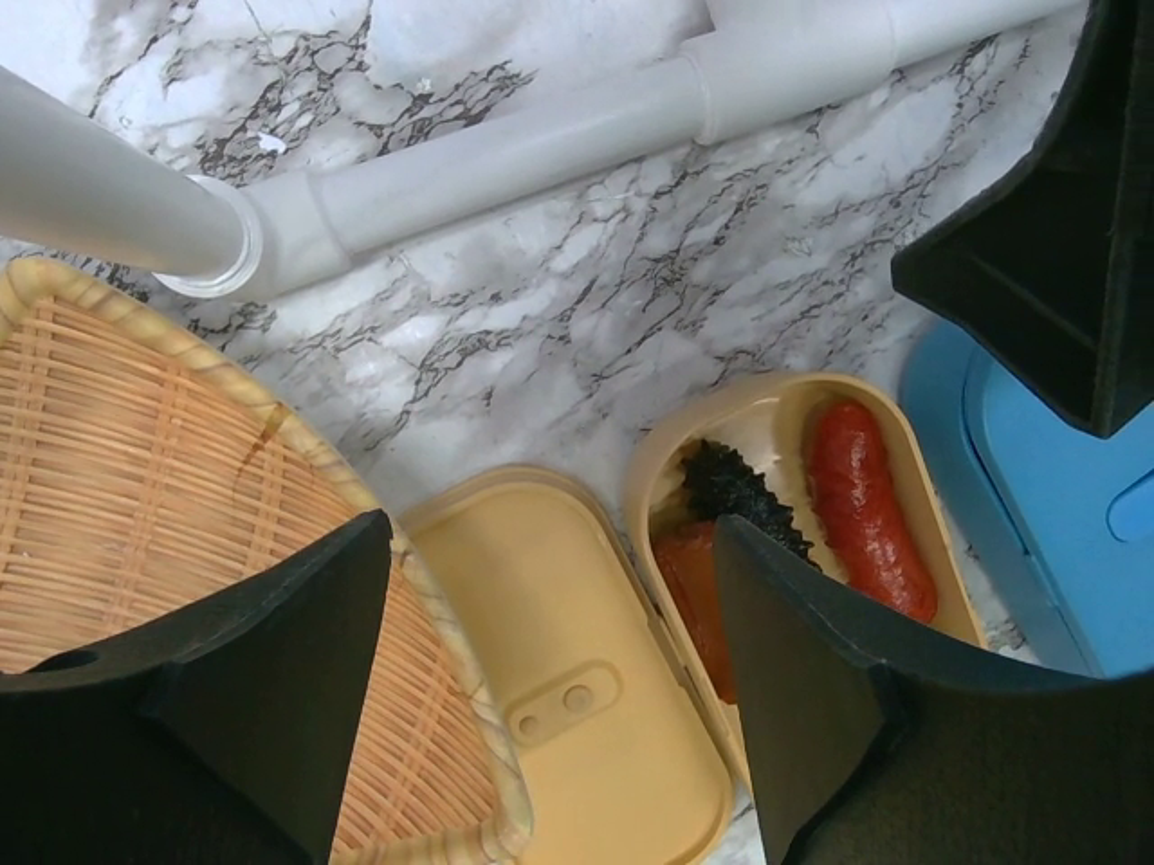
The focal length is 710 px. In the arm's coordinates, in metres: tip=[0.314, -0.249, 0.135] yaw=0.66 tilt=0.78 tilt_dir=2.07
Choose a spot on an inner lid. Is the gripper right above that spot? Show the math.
Inner lid: at (577, 685)
Going straight down, the gripper lands at: (517, 461)
Error right in the picture ≈ 0.022 m
Error up in the picture ≈ -0.087 m
Picture right, in the arm's axes = (cos(yaw), sin(yaw)) = (cos(0.66), sin(0.66)) = (0.790, 0.613)
Picture up, in the arm's axes = (-sin(yaw), cos(yaw)) = (-0.613, 0.790)
Move = error right · picture right + error up · picture up = 0.022 · (0.790, 0.613) + (-0.087) · (-0.613, 0.790) = (0.071, -0.055) m
Goal = tip + move = (0.314, -0.249) + (0.071, -0.055) = (0.385, -0.304) m
Distance to move = √(0.071² + (-0.055)²) = 0.090 m
Lined up (within 0.02 m)? 0.090 ≥ 0.02, so no
